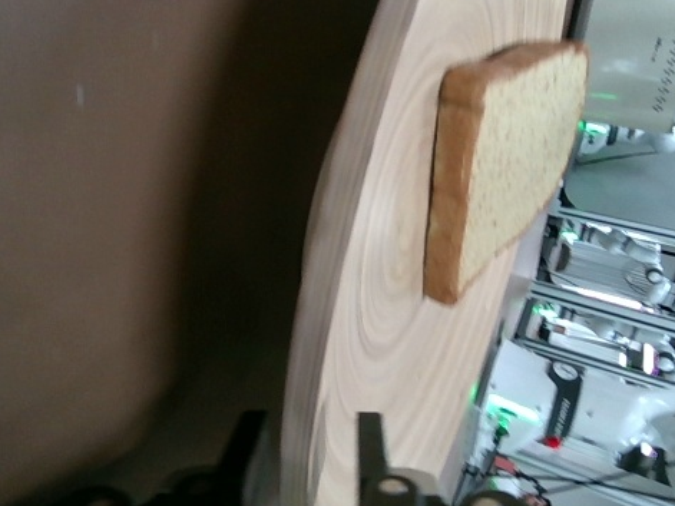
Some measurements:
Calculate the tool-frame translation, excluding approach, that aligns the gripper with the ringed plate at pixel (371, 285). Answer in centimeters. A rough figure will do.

2 centimeters to the right, 4 centimeters up

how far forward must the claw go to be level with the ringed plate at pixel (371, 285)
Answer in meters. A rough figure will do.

0.03 meters

